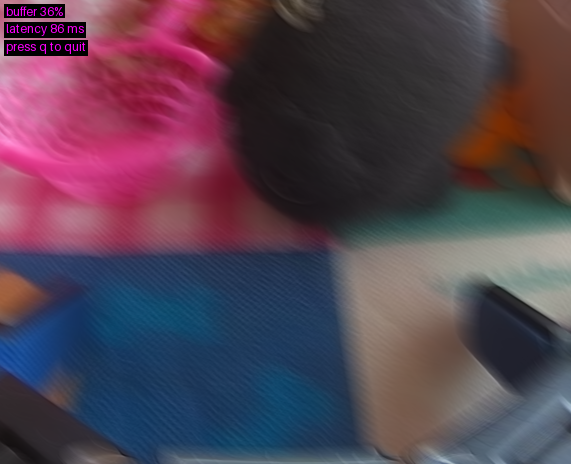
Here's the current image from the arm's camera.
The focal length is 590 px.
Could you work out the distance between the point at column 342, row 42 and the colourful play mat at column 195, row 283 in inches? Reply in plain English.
Somewhere around 3.0 inches.
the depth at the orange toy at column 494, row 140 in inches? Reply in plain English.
Estimated at 7.8 inches.
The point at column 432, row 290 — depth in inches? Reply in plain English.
Estimated at 6.4 inches.
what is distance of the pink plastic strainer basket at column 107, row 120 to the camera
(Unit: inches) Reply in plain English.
Looks like 8.5 inches.
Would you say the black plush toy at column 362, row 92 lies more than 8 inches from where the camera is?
no
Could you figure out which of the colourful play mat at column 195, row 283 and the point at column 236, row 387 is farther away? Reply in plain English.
It's the colourful play mat at column 195, row 283.
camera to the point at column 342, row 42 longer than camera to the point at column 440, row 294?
no
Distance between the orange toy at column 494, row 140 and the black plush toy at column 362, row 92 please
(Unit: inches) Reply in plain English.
3.1 inches
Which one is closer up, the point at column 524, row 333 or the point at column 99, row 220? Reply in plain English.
I'd say the point at column 524, row 333.
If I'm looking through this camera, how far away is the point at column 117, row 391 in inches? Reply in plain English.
Maybe 5.5 inches.
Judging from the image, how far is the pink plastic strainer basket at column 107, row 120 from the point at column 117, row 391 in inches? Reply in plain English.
Approximately 4.5 inches.
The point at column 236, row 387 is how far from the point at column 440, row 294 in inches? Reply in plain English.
approx 2.4 inches
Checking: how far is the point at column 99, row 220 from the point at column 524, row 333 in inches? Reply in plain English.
5.1 inches or so.
